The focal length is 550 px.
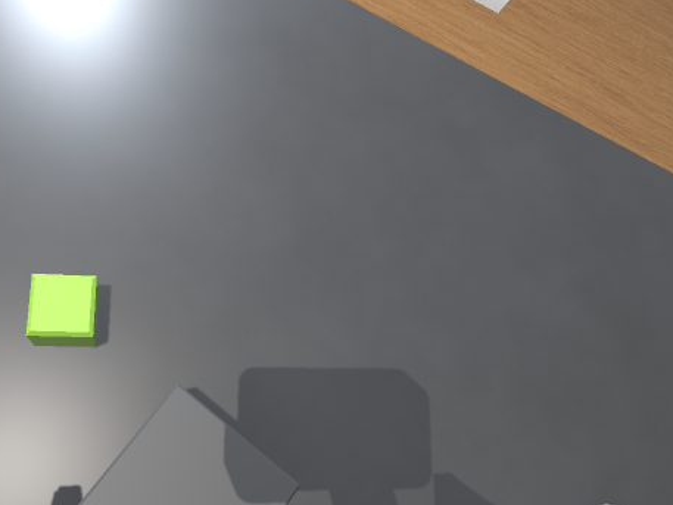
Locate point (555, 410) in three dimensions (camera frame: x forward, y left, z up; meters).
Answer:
(0.264, -0.095, -0.071)

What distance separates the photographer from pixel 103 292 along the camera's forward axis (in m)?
0.21

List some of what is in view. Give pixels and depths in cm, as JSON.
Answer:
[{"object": "cube", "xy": [62, 309], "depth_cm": 17.7}]

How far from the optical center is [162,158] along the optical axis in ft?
0.77

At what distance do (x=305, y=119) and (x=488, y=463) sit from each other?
0.570ft

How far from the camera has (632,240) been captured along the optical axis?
0.32 meters

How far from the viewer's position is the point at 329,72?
0.28 meters

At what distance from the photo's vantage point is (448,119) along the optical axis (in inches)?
11.80

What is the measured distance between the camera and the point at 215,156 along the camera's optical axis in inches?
9.63

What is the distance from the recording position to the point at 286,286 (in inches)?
9.29

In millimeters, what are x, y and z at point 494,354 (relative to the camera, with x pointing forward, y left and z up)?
(262, -68, -46)

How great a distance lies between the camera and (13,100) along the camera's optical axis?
21.8 centimetres
